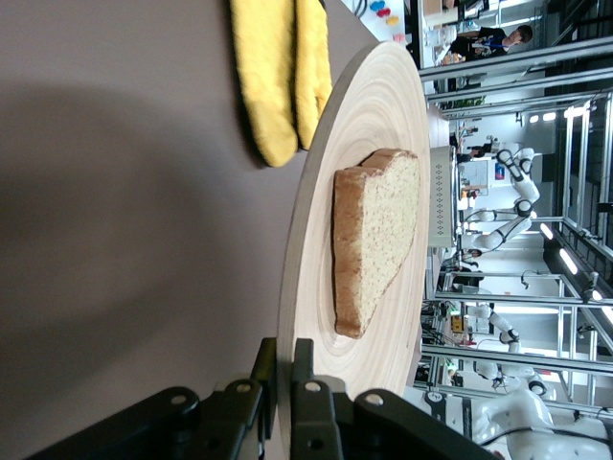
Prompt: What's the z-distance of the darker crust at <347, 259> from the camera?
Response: 9.1 inches

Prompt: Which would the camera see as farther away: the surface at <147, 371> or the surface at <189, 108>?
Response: the surface at <189, 108>

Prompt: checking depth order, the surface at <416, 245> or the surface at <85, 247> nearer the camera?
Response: the surface at <85, 247>

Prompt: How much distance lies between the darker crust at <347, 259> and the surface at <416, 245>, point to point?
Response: 6.4 inches

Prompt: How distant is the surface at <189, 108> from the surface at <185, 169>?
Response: 2.0 inches

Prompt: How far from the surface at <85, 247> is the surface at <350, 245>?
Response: 6.2 inches

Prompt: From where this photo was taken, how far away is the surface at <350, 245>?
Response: 9.0 inches

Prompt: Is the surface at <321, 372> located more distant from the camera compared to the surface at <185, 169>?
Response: no

